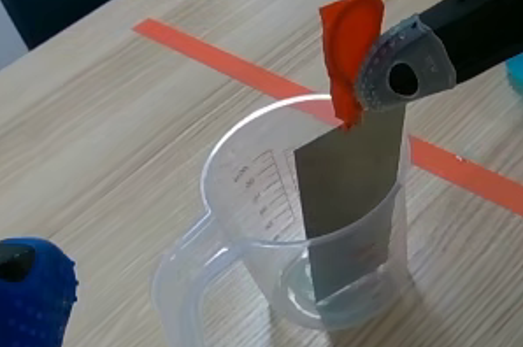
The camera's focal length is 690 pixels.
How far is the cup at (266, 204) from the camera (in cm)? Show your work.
Physical size ≈ 10.8 cm
Edge pixels: (230, 131), (327, 328)
Size in the image = √((327 - 230)² + (328 - 131)²) = 220 px
Distance = focal length × physical size / size in the image = 690 × 10.8 / 220 = 33.9 cm
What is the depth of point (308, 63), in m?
0.50
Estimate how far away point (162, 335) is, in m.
0.37
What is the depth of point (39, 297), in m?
0.10
